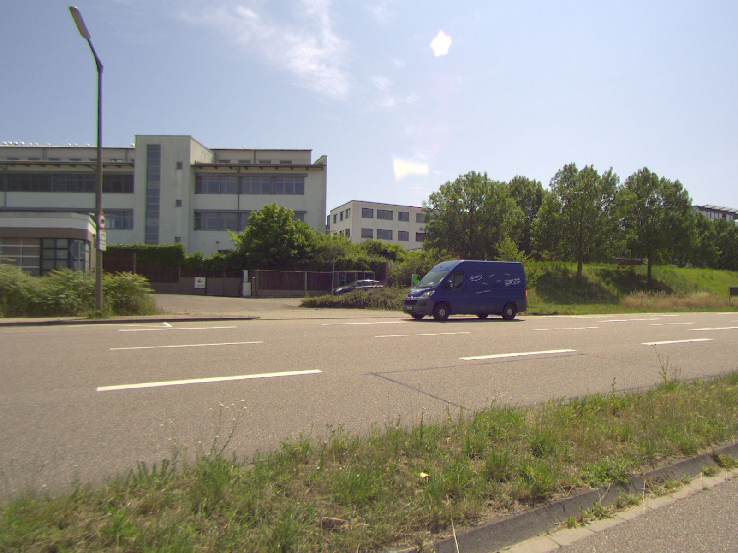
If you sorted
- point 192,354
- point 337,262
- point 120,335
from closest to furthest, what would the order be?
point 192,354
point 120,335
point 337,262

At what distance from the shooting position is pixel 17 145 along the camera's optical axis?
2330 inches

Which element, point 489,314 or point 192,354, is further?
point 489,314

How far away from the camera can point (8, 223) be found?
2738 cm

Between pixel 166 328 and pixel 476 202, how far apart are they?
3110 centimetres

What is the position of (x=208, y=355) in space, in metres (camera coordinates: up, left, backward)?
(-1.37, 2.90, -8.45)

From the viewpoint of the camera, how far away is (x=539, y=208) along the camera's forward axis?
4160cm

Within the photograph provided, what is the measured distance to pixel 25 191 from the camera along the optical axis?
53.5 meters

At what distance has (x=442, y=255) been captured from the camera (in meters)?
34.3

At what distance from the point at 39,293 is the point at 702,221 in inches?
2896

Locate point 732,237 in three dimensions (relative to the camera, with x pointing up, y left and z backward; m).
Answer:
(5.48, -52.75, -62.72)

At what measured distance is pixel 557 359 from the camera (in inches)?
327

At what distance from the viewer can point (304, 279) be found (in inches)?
1508

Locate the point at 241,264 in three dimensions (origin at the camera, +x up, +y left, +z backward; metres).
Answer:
(0.97, 11.09, -40.54)

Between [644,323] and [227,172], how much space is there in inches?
1826

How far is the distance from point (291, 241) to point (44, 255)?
59.1ft

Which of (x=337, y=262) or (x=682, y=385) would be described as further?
(x=337, y=262)

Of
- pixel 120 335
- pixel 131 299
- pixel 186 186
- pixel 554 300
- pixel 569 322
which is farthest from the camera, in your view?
pixel 186 186

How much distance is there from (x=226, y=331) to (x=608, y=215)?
33.0 meters

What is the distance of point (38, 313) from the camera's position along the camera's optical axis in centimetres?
1657

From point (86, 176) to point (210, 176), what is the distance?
45.6 ft

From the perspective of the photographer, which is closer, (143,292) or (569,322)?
(569,322)

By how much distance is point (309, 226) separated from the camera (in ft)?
137
